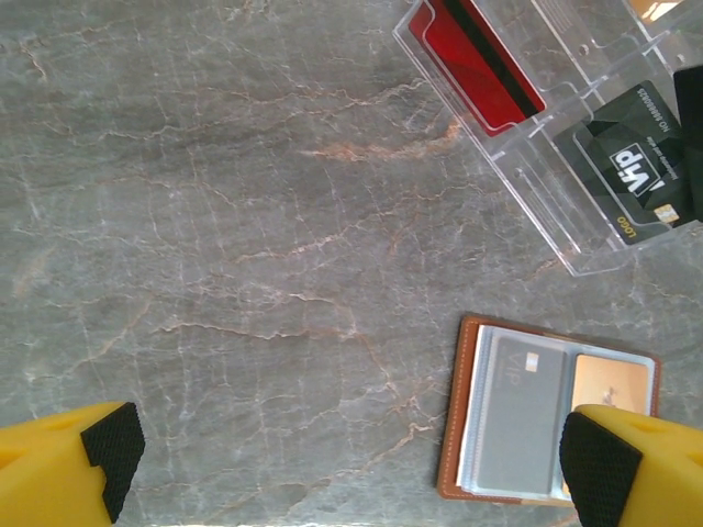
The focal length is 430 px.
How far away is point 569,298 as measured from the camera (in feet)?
0.935

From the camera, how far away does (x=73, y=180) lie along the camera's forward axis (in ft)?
0.671

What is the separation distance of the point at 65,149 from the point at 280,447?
181mm

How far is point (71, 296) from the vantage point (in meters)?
0.201

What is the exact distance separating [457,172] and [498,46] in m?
0.072

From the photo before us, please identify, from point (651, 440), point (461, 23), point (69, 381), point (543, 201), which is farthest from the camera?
point (543, 201)

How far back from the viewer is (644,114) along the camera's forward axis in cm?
23.0

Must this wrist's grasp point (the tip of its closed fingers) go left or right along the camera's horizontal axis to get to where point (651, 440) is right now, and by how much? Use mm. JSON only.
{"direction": "right", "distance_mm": 50}

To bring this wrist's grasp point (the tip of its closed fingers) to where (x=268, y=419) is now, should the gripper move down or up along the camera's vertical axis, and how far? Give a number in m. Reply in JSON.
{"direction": "down", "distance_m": 0.046}

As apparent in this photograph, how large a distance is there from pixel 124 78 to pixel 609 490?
249 mm

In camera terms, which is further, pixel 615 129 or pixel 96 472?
pixel 615 129

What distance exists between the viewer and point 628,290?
30.1 centimetres

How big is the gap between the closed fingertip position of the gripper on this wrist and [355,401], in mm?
150

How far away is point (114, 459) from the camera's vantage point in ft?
0.279

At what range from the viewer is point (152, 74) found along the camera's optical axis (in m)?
0.218

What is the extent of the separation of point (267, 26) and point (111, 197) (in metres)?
0.125

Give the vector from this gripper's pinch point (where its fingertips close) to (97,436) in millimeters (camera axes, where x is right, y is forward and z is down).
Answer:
(-47, -14, -3)

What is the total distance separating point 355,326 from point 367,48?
163 millimetres

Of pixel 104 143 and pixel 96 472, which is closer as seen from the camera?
pixel 96 472

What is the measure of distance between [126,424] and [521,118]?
0.239m

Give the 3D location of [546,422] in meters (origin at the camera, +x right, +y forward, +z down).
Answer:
(0.121, 0.260, 0.096)

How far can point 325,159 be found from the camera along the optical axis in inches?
9.54

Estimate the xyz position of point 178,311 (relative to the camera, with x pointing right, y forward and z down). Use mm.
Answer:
(-83, 214, 23)

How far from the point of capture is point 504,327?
0.261 m

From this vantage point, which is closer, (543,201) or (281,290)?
(281,290)

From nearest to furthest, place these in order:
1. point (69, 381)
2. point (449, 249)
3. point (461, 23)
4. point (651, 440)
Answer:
point (651, 440) < point (69, 381) < point (461, 23) < point (449, 249)

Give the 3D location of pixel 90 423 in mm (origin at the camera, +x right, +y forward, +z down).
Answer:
(-47, 79, 29)
